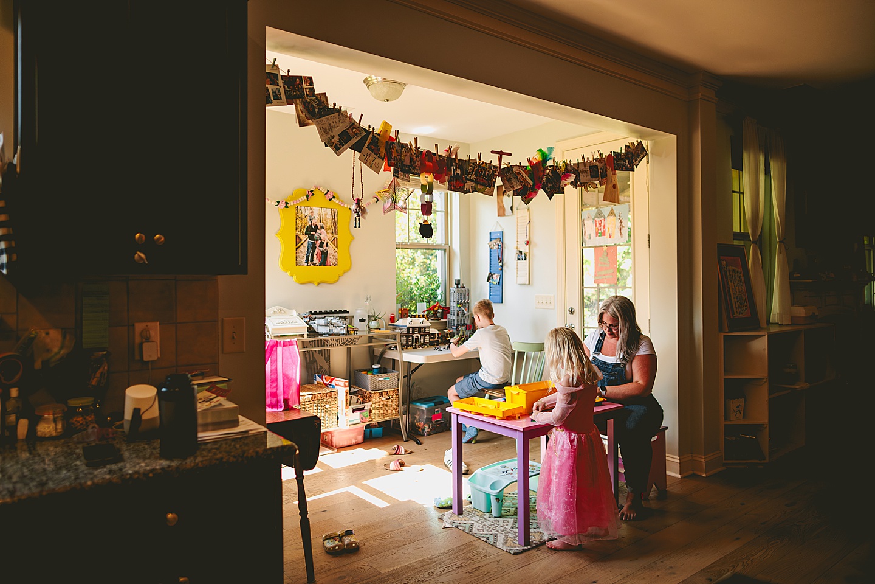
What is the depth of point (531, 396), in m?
3.279
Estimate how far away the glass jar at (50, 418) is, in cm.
175.6
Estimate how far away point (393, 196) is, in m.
4.027
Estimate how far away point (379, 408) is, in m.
5.094
